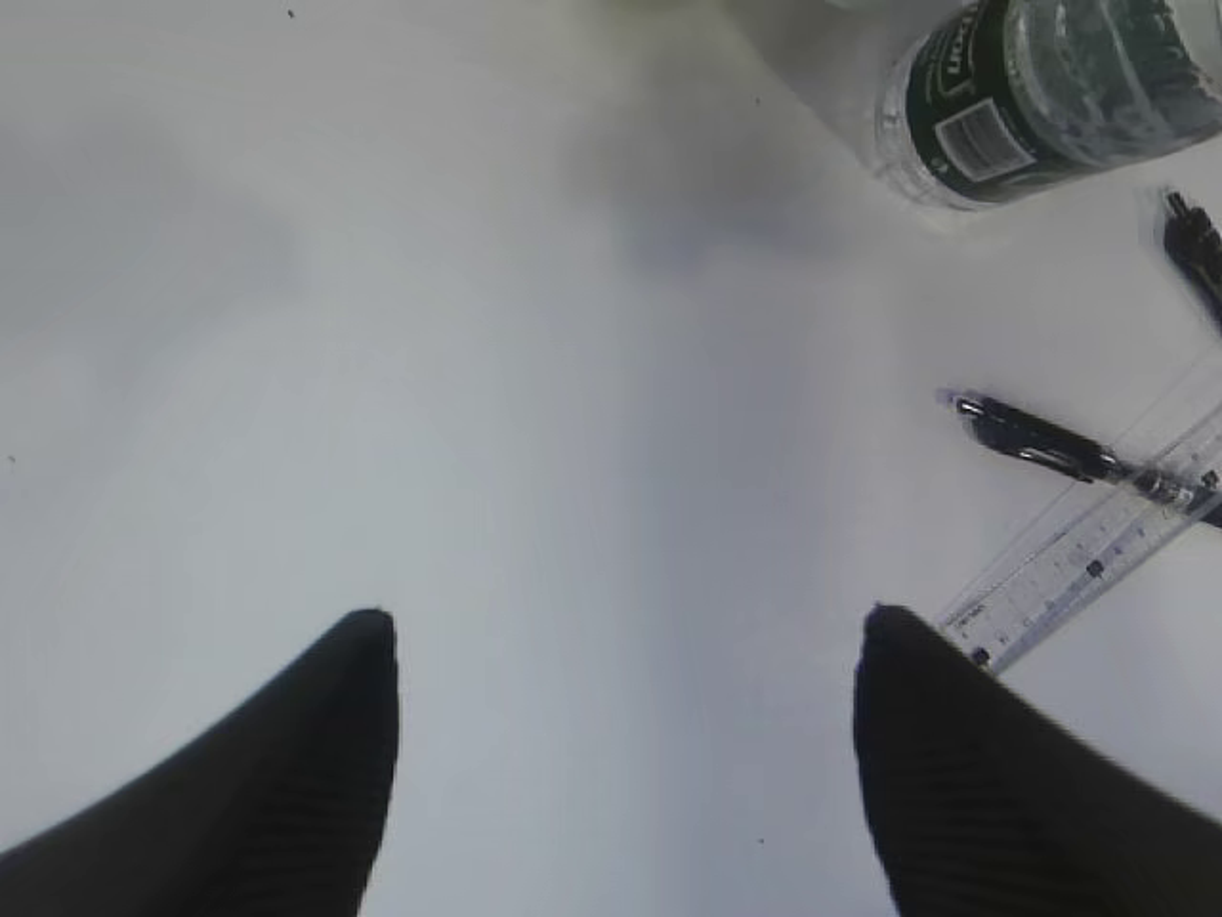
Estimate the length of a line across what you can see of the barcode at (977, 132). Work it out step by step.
True size: about 2.1 cm
Endpoints: (965, 109), (1000, 175)
Apparent size = sqrt((1000 - 965)^2 + (175 - 109)^2) = 75 px
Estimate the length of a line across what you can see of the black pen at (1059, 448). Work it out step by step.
True size: about 9.9 cm
Endpoints: (958, 411), (1203, 502)
Apparent size = sqrt((1203 - 958)^2 + (502 - 411)^2) = 261 px
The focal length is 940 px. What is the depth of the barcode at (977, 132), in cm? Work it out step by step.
Distance from the camera = focal length * true size / apparent size = 940 * 2.1 / 75 = 26.3 cm
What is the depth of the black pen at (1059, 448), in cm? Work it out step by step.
Distance from the camera = focal length * true size / apparent size = 940 * 9.9 / 261 = 35.7 cm
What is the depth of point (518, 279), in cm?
30.4
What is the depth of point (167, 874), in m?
0.07
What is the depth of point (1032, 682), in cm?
33.8
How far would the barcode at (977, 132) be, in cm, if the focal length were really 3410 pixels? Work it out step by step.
Distance from the camera = focal length * true size / apparent size = 3410 * 2.1 / 75 = 95.5 cm
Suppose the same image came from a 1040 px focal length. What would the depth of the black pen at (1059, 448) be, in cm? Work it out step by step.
Distance from the camera = focal length * true size / apparent size = 1040 * 9.9 / 261 = 39.4 cm
